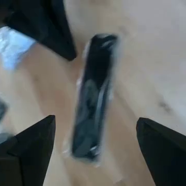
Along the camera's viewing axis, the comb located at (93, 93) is 16.4 cm out.
